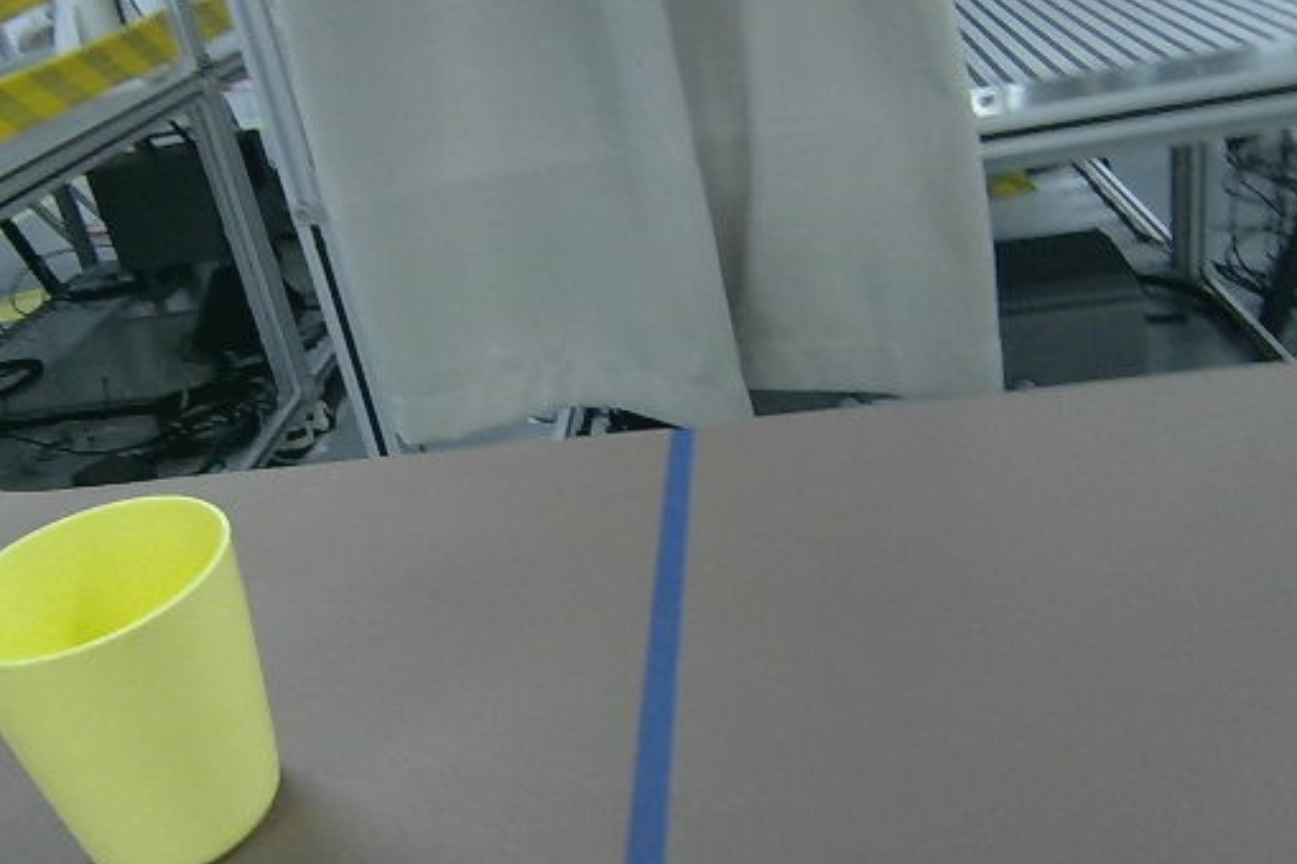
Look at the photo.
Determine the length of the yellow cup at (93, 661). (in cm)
11.0 cm
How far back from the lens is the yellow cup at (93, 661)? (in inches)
12.0 in
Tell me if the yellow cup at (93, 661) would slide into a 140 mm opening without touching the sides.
Yes
